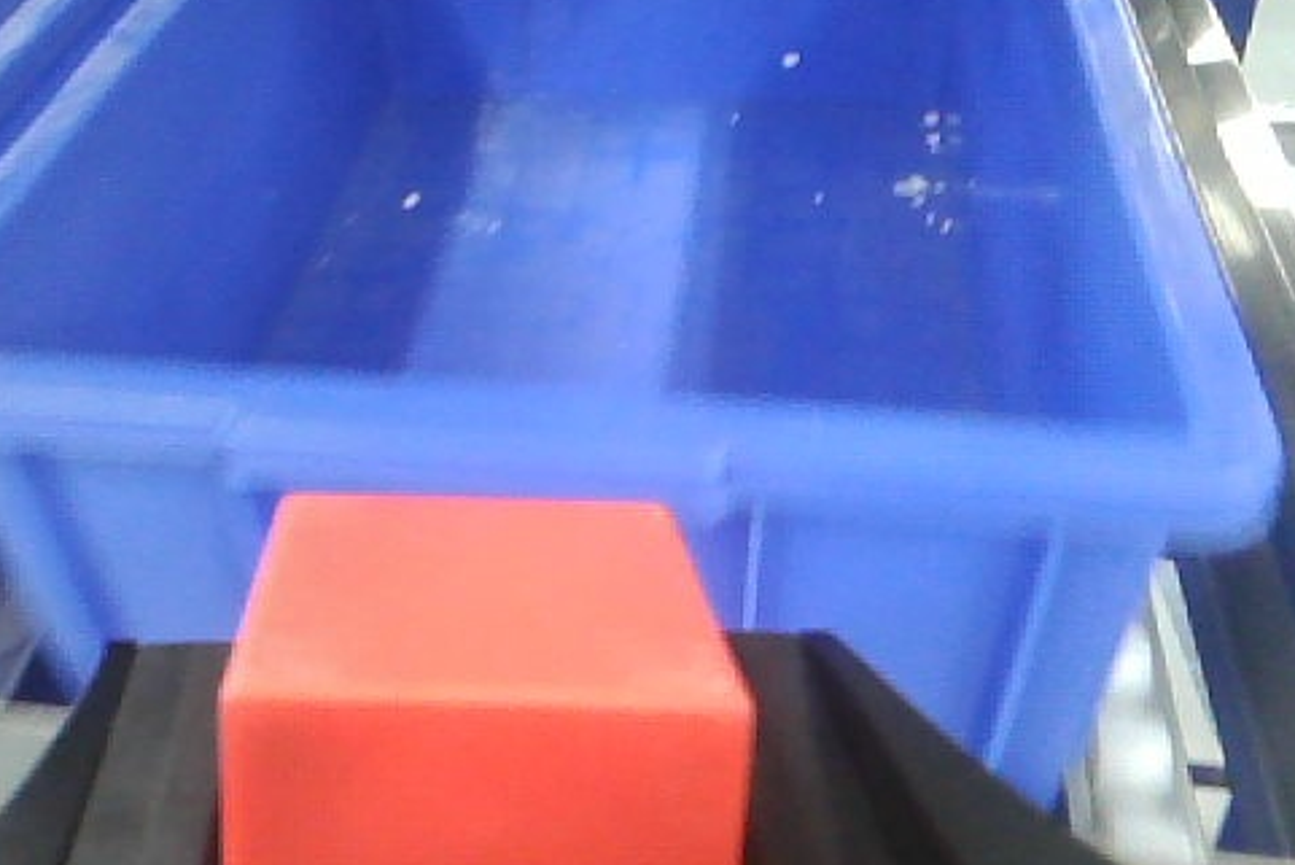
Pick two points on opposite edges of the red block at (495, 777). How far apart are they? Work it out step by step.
Physical size ≈ 3.0 cm
Edge pixels: (224, 777), (747, 777)
Apparent size = 747 − 224 = 523 px
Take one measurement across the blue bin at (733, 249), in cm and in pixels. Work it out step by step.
Physical size ≈ 36.1 cm
Edge pixels: (1, 161), (1231, 309)
Apparent size = √((1231 − 1)² + (309 − 161)²) = 1239 px
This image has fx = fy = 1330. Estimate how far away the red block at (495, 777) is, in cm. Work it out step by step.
Distance from the camera = focal length × physical size / apparent size = 1330 × 3.0 / 523 = 7.6 cm
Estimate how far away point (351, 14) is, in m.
0.721
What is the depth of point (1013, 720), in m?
0.356
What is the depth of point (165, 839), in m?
0.079
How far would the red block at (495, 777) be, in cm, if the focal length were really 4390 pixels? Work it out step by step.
Distance from the camera = focal length × physical size / apparent size = 4390 × 3.0 / 523 = 25.2 cm
